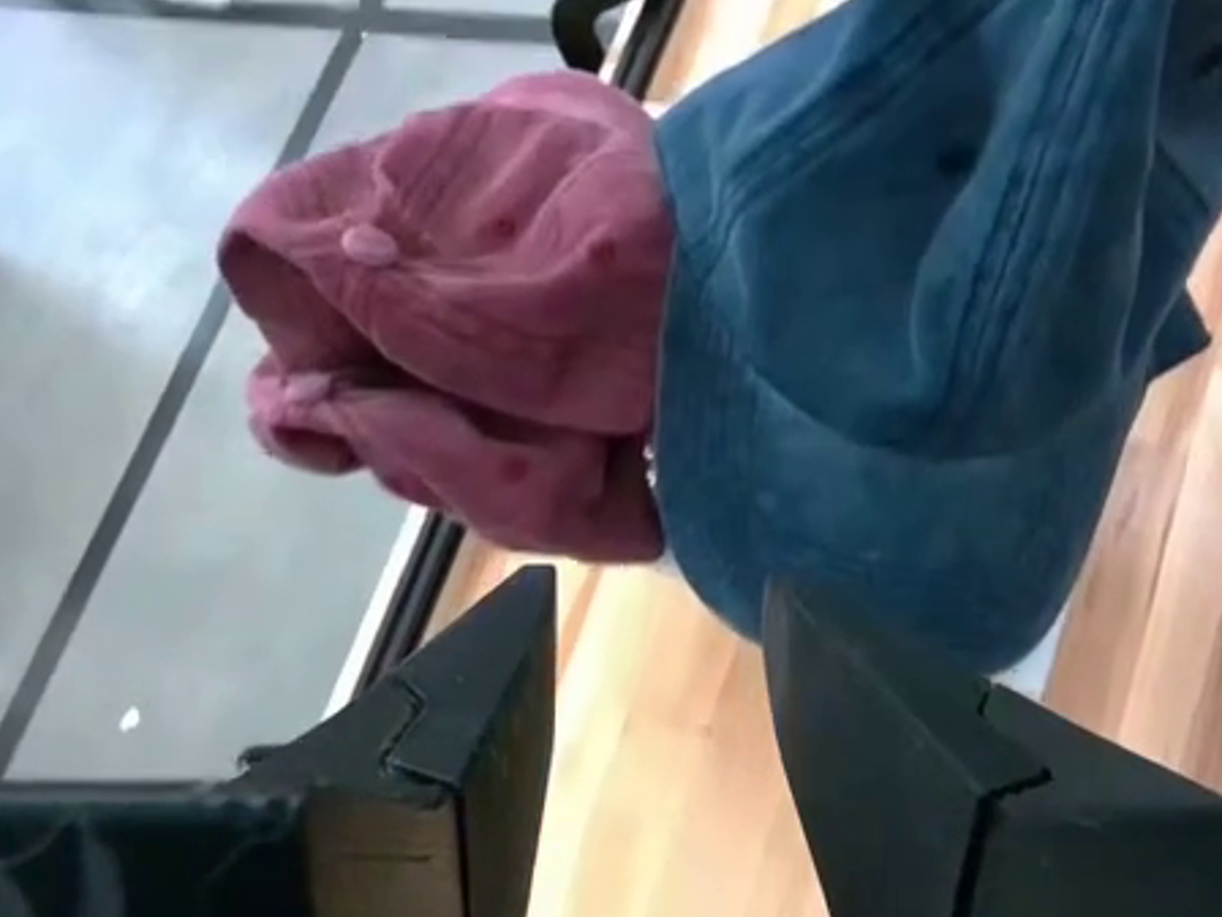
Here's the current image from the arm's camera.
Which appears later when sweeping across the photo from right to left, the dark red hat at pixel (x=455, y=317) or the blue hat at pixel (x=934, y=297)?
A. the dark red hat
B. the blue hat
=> A
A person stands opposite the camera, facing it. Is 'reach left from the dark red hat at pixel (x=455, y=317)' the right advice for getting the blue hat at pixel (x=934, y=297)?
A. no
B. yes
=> B
